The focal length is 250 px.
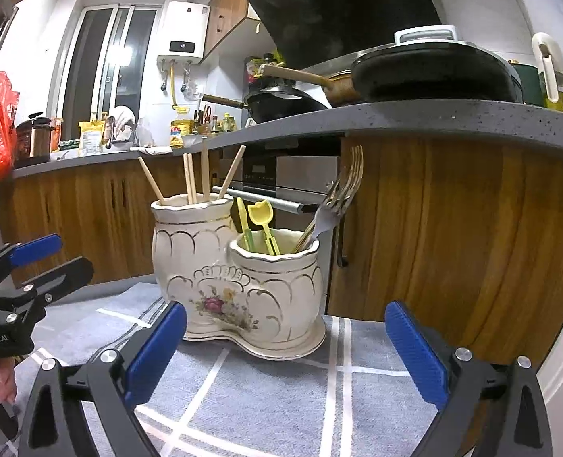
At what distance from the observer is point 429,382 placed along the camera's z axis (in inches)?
2.31

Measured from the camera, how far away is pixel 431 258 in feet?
1.022

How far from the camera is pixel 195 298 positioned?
210 mm

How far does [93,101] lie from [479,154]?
219.5 cm

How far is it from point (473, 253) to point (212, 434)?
35.3cm

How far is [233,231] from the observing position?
0.233 meters

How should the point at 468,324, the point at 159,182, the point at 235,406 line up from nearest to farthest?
1. the point at 235,406
2. the point at 468,324
3. the point at 159,182

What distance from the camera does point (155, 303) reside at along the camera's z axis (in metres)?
0.301

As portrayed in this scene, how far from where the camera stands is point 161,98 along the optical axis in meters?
1.513

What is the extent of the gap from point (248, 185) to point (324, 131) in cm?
36.0

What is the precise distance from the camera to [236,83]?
1.589 metres

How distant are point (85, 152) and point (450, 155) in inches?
73.68

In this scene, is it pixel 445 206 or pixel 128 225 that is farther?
pixel 128 225

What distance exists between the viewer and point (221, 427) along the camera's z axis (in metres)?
0.143

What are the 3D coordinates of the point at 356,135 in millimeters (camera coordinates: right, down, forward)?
(127, -161, 391)

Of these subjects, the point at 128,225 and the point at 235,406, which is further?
the point at 128,225

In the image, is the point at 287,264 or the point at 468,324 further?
the point at 468,324

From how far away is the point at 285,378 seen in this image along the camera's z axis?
0.201 m

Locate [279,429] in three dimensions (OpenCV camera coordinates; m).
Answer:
(-0.002, 0.155, 0.145)

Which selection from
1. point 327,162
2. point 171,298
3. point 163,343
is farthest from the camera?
point 327,162

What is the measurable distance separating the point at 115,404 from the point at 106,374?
0.045 ft

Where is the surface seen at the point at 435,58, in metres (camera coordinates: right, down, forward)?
(0.189, -0.213, 0.208)

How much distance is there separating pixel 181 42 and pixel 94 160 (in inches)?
43.97
